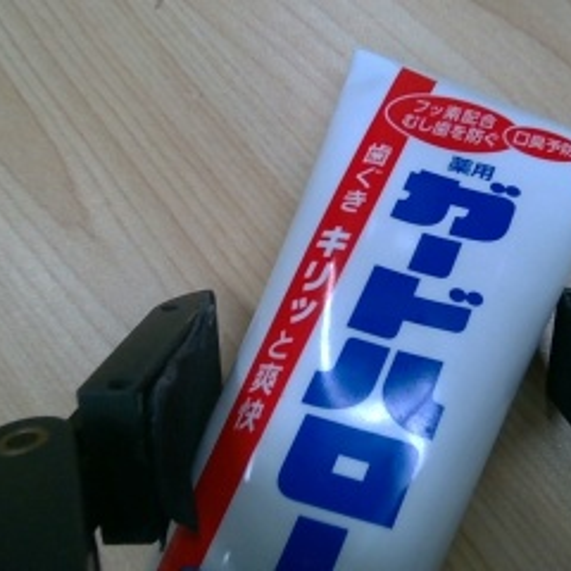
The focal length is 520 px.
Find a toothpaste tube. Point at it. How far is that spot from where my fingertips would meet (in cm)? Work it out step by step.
Where the fingertips would meet: pixel (382, 315), depth ~ 11.2 cm
Toothpaste tube: pixel (460, 189), depth ~ 9.2 cm
Forward = object depth - fingertip depth = 9.2 - 11.2 = -2.0 cm
Right of the fingertips ~ 1.2 cm
Down from the fingertips ~ -2.4 cm
Straight-line distance = sqrt(forward**2 + right**2 + down**2) = sqrt((-2.0)**2 + 1.2**2 + (-2.4)**2) = 3.3 cm
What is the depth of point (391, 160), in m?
0.093
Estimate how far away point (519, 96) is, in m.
0.118
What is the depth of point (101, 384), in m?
0.061
